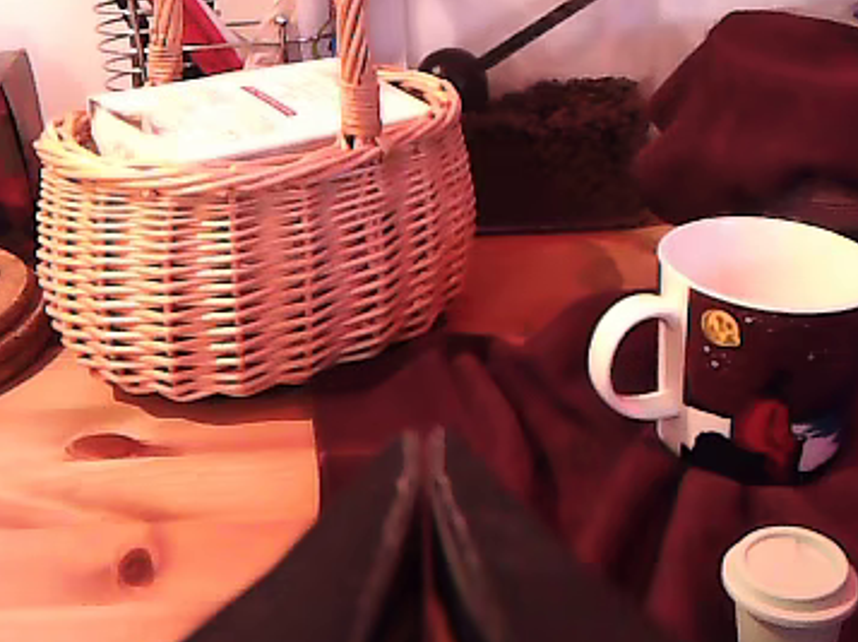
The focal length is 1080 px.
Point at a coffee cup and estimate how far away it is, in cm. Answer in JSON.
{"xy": [758, 395], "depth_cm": 39.5}
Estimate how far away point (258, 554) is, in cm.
40.4
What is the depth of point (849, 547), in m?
0.370
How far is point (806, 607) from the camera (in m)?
0.301
